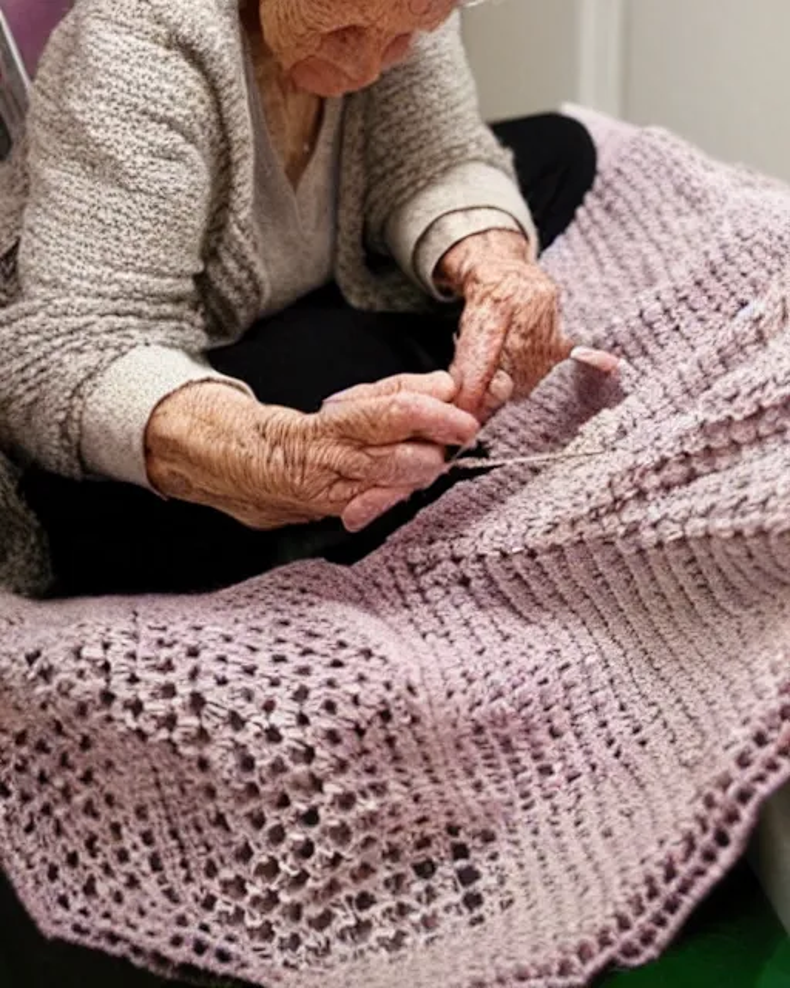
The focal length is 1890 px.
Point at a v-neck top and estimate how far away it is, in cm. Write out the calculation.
Location: (293, 209)
Endpoints: (247, 57), (297, 298)
Span in the image = √((297 - 247)² + (298 - 57)²) = 246 px
Real span ≈ 14.6 cm
Distance from the camera = focal length · real span / span in the image = 1890 · 14.6 / 246 = 112.2 cm
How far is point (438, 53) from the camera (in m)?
1.142
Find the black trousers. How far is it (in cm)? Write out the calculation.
Location: (287, 378)
Endpoints: (60, 592), (593, 147)
Span in the image = √((593 - 60)² + (592 - 147)²) = 694 px
Real span ≈ 39.1 cm
Distance from the camera = focal length · real span / span in the image = 1890 · 39.1 / 694 = 106.5 cm
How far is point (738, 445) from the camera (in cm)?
93.2
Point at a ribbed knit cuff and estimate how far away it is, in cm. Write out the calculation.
Location: (135, 408)
Endpoints: (85, 466), (182, 352)
Span in the image = √((182 - 85)² + (466 - 352)²) = 150 px
Real span ≈ 7.7 cm
Distance from the camera = focal length · real span / span in the image = 1890 · 7.7 / 150 = 97.0 cm
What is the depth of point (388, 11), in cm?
98.1
